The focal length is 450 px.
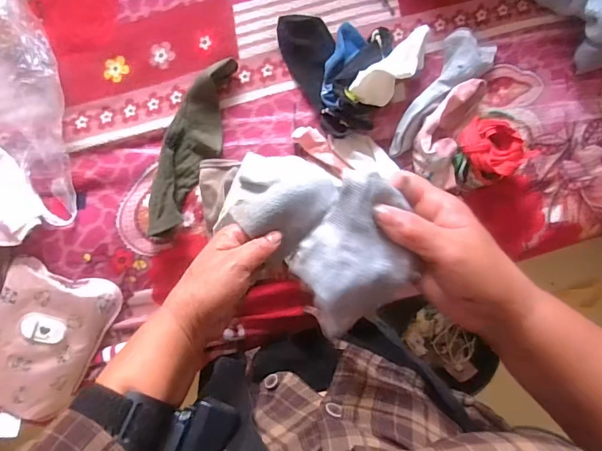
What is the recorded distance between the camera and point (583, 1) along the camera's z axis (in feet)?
2.185

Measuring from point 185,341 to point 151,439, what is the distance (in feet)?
0.218

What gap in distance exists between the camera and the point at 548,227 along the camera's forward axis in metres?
0.761

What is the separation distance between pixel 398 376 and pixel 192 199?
0.426 metres

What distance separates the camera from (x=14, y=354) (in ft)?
2.180

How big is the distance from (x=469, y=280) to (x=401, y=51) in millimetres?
517

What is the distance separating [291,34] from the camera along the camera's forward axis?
26.83 inches

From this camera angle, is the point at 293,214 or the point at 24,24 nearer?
the point at 293,214

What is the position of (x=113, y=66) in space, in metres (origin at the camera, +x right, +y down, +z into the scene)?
(-0.284, -0.242, 0.692)

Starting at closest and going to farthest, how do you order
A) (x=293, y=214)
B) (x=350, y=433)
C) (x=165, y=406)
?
(x=350, y=433) → (x=165, y=406) → (x=293, y=214)

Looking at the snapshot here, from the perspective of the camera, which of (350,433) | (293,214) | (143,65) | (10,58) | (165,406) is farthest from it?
(143,65)

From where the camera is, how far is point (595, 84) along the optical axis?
74.2cm

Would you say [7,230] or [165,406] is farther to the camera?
[7,230]

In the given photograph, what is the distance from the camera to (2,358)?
0.661m

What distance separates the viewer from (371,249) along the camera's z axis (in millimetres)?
273

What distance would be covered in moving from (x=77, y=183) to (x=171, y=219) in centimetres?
15.7

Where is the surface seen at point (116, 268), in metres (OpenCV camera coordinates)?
(-0.283, 0.066, 0.701)

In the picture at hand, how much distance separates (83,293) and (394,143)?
51.3cm

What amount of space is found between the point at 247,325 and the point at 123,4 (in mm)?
532

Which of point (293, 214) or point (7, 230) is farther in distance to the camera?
point (7, 230)

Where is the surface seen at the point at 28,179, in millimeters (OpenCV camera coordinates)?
(-400, -68, 675)

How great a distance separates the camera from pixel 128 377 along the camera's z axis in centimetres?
30.7

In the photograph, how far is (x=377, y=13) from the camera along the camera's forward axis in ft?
2.339
